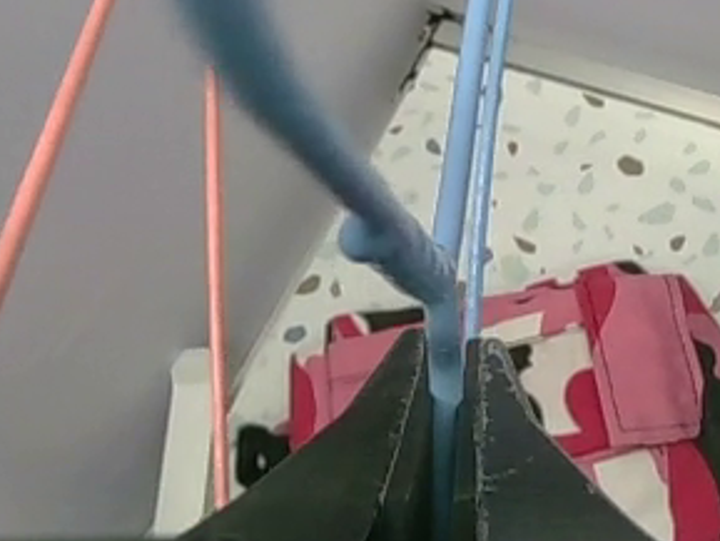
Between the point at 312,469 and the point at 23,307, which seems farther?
the point at 23,307

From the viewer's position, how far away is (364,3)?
68.3cm

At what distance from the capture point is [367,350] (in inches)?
23.27

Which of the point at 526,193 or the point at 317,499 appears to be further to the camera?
the point at 526,193

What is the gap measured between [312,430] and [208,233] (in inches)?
5.57

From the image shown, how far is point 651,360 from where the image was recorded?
533 mm

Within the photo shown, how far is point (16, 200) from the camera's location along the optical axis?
0.477 m

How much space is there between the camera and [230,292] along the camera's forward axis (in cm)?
66.2

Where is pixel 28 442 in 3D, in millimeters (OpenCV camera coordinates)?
(-176, 91, 563)

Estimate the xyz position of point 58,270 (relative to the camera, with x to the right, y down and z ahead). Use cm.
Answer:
(-15.3, -0.1, 53.1)

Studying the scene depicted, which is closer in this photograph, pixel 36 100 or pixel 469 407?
pixel 469 407

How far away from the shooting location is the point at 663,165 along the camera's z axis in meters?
0.628

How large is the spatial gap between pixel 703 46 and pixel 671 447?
0.888 ft

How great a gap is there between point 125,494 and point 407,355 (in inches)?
22.03

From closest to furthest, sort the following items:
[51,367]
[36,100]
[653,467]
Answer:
[36,100], [653,467], [51,367]

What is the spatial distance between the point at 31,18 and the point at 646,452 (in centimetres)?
37.8

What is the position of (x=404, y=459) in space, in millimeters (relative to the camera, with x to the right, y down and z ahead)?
(5, 18, 94)

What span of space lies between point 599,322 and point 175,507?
0.274 metres

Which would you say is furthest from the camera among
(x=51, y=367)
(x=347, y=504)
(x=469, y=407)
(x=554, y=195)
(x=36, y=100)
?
(x=554, y=195)

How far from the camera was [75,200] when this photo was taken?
0.522 m

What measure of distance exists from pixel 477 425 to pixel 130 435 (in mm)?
559

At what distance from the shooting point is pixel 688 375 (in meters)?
0.529

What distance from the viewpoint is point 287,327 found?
2.164 feet
